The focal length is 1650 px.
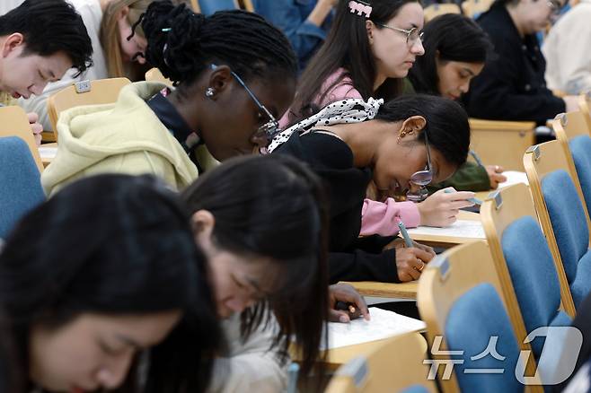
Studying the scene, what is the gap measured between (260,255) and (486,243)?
89cm

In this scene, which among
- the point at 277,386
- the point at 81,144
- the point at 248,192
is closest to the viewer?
the point at 248,192

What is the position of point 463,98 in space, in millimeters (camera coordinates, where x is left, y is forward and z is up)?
(-858, 8415, 501)

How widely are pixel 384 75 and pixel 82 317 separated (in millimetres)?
4061

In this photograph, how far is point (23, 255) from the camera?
5.90 ft

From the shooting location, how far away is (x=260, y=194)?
2410 mm

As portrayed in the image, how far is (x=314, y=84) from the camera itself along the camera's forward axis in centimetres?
530

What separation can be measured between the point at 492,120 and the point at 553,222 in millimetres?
4530

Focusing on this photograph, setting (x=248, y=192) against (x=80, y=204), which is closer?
(x=80, y=204)

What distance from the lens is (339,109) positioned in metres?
4.42

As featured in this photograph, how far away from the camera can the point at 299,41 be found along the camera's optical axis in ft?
27.0

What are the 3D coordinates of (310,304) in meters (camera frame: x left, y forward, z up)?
(-0.02, 2.71, -0.18)

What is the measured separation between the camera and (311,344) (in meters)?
2.81

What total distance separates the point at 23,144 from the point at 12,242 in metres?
2.37

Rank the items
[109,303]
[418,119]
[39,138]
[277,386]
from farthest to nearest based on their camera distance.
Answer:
1. [39,138]
2. [418,119]
3. [277,386]
4. [109,303]

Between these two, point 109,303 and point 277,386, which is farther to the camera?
point 277,386

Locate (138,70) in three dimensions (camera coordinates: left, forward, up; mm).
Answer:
(651, 6859, 524)

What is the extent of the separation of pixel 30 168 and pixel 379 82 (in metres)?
1.94

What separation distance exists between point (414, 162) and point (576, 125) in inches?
45.3

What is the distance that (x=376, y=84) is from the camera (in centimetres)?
576

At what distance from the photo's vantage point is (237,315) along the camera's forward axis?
2.94 m

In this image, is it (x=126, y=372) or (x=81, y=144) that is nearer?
(x=126, y=372)

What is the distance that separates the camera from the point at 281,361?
2.91 m
